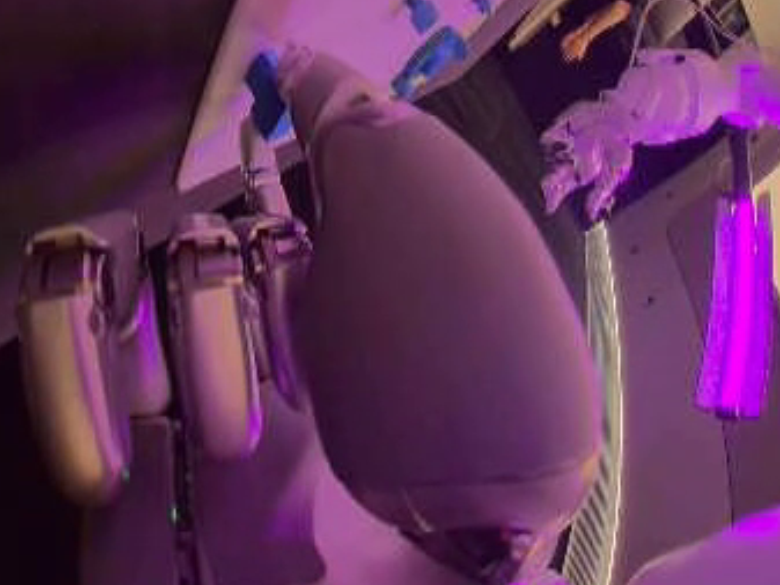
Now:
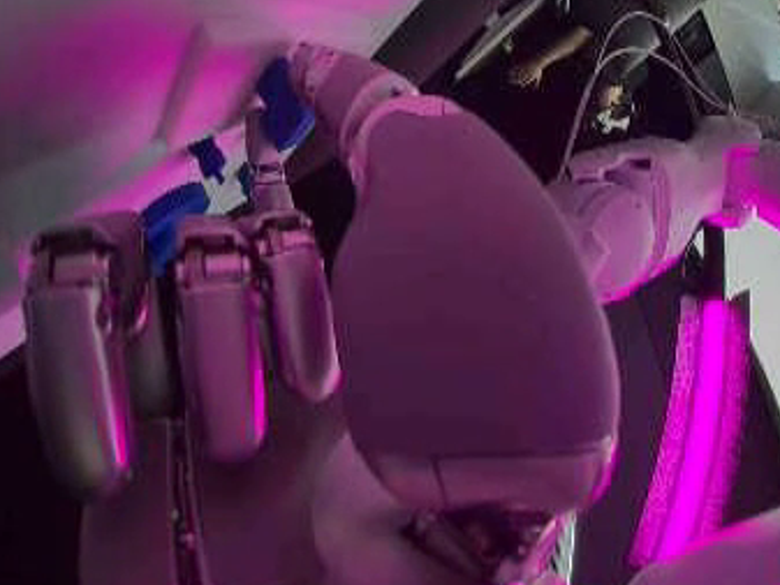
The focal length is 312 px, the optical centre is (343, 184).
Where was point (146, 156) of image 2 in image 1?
out of view
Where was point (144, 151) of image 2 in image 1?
out of view
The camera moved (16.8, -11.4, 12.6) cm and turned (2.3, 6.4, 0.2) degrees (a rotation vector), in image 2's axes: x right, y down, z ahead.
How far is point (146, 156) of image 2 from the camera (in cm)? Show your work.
Match in image 1: out of view, so can't triangulate
Depth ≈ 11.6 cm
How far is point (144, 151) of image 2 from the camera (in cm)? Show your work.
Match in image 1: out of view, so can't triangulate
Depth ≈ 11.2 cm
